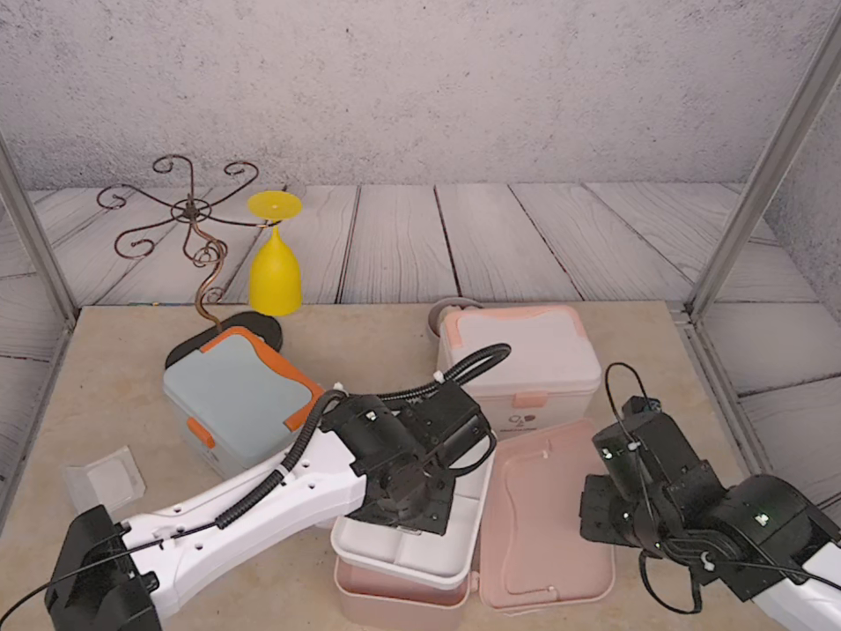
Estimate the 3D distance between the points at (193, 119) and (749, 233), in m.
0.922
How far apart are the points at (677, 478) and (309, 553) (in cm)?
53.8
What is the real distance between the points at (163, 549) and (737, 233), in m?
1.076
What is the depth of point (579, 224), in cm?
114.5
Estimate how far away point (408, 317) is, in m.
1.232
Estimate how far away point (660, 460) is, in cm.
53.1
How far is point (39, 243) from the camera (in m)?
1.131
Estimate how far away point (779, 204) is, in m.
1.044
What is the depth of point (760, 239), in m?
1.100
